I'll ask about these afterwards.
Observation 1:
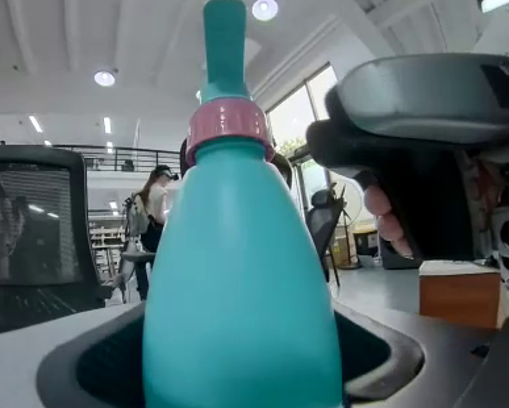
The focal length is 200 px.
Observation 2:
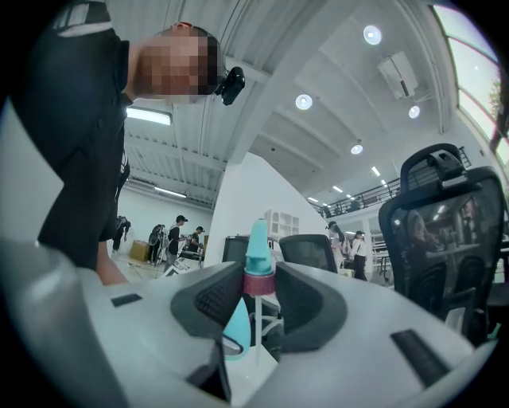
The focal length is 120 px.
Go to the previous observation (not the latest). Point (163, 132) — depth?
Around 18.7 feet.
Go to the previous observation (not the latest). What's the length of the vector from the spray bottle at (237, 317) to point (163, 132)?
Roughly 22.1 feet.
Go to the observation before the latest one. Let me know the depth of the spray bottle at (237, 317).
0.2 feet, roughly.
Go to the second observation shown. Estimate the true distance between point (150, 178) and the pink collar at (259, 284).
16.3 feet
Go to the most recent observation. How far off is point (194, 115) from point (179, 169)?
Roughly 6.3 feet in a straight line.
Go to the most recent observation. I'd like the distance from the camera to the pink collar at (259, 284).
Approximately 0.3 feet.
